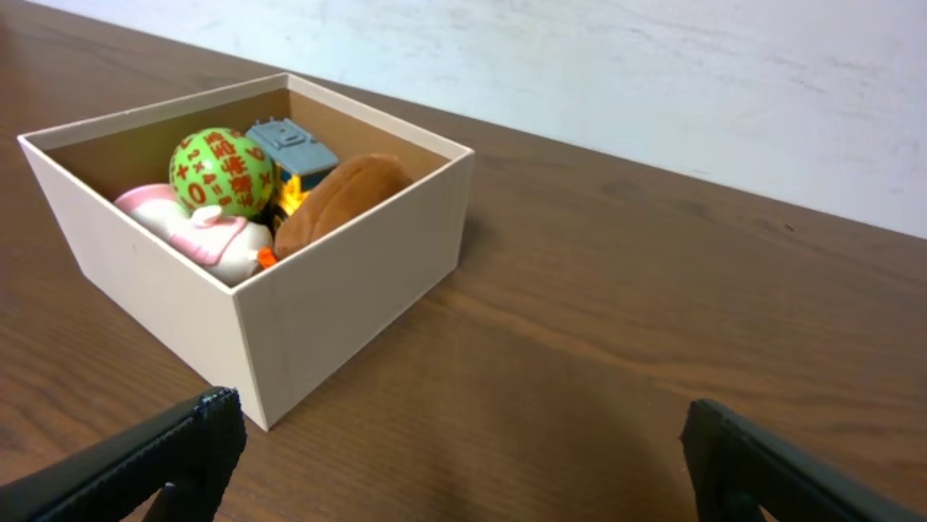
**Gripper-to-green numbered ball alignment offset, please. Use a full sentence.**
To point right at the green numbered ball, I need to shift 15.3 centimetres left and 0.2 centimetres up.

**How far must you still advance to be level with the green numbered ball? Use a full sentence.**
Looking down the gripper's axis, the fingertips are behind the green numbered ball by 22.3 centimetres.

